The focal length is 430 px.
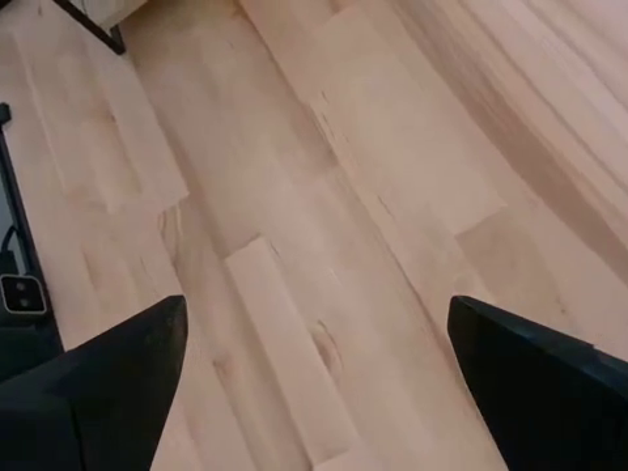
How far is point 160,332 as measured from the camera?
85mm

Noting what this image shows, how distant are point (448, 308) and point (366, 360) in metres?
0.07

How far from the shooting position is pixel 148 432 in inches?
3.17

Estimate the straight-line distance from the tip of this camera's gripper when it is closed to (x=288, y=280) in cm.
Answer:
26.3

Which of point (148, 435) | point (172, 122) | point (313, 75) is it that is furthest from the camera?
point (172, 122)

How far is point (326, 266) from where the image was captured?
36.4 cm

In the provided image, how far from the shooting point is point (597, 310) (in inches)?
12.15

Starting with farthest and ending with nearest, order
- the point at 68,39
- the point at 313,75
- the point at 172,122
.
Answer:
the point at 68,39 > the point at 172,122 > the point at 313,75

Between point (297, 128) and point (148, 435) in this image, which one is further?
point (297, 128)

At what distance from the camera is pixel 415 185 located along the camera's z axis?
0.36 m

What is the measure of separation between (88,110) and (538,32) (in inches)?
18.18

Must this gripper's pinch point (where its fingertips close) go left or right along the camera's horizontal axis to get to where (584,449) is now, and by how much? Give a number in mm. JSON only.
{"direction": "right", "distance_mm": 40}

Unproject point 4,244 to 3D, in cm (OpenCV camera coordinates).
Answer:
(-34.3, 0.9, 44.4)

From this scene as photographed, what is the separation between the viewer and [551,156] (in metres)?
0.34

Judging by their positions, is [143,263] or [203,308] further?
[143,263]

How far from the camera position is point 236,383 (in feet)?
1.19

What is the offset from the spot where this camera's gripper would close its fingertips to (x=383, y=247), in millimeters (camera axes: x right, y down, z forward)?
(54, -9, 246)

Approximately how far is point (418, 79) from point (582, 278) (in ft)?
0.67

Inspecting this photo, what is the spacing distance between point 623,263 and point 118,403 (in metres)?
0.35

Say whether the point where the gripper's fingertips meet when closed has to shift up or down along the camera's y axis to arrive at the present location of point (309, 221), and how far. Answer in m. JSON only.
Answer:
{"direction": "up", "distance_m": 0.031}

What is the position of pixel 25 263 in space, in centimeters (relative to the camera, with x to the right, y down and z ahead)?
(-32.1, 3.1, 44.9)

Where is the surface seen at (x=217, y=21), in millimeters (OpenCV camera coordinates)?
(-104, -231, 451)

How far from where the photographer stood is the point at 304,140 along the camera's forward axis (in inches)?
15.55

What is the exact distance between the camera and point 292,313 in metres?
0.36

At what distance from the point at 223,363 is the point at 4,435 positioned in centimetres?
34.2

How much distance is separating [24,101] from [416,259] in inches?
20.22
